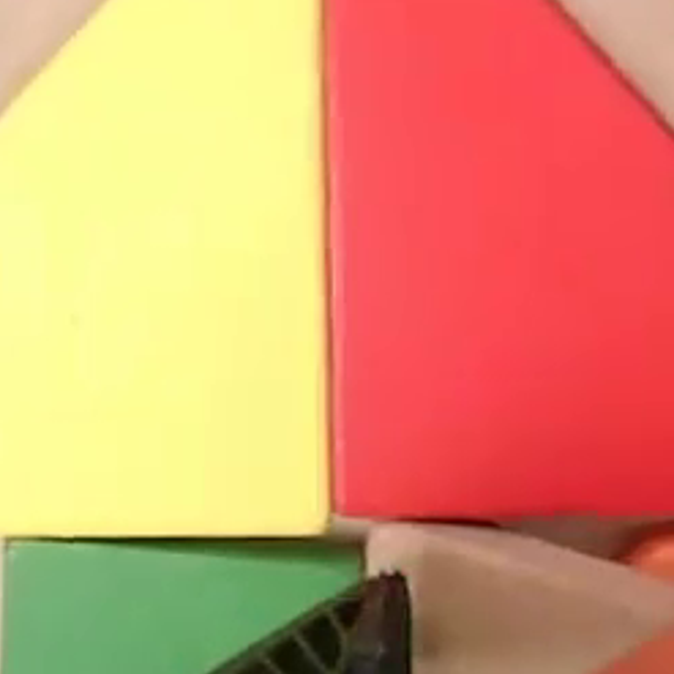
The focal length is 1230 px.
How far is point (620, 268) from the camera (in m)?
0.118
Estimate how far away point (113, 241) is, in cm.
11.6
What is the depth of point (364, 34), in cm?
11.2
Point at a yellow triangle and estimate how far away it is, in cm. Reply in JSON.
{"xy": [75, 347], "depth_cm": 11.8}
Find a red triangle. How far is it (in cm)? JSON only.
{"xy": [571, 334], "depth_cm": 12.0}
